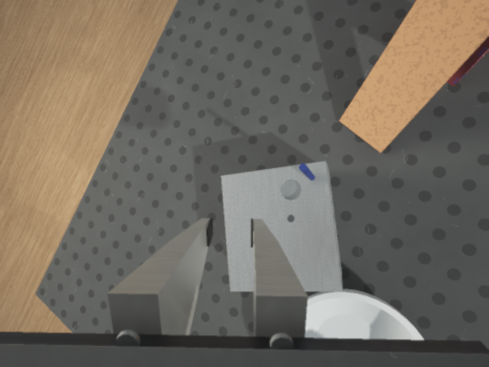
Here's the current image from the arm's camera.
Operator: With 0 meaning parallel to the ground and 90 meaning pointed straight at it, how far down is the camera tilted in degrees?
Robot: 70
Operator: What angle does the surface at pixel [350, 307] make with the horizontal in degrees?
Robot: 35
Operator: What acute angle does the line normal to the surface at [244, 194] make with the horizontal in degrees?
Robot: 90
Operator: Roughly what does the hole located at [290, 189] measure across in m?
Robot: 0.018
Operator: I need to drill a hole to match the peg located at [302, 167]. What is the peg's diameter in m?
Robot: 0.005
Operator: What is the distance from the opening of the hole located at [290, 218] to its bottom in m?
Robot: 0.007
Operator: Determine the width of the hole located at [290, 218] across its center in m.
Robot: 0.006
